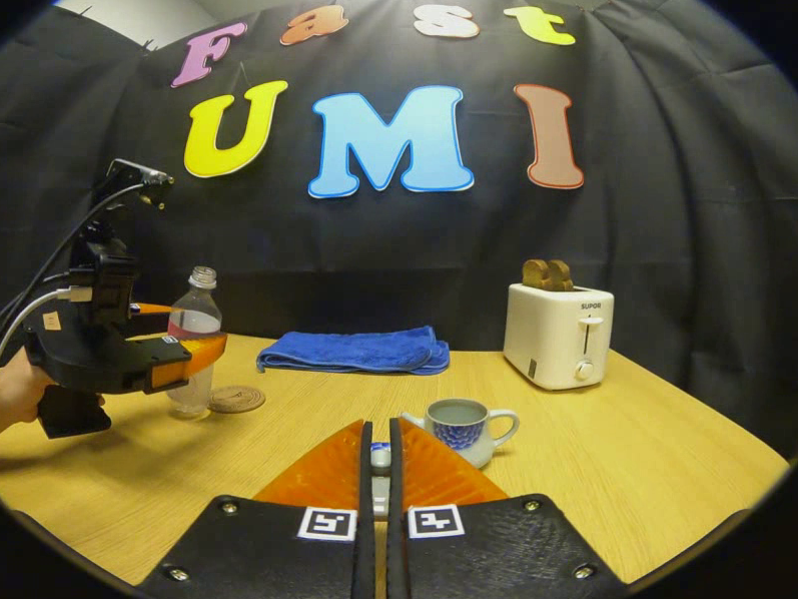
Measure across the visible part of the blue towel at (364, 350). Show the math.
Real span ~ 35.2 cm
Edges: (262, 350), (449, 350)
Span in pixels = 449 - 262 = 187 px
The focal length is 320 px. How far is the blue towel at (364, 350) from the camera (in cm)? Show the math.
Distance = focal length * real span / span in pixels = 320 * 35.2 / 187 = 60.2 cm
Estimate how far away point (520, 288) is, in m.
0.53
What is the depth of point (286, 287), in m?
0.71
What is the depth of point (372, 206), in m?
0.65
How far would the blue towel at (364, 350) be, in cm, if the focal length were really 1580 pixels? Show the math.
Distance = focal length * real span / span in pixels = 1580 * 35.2 / 187 = 297.4 cm
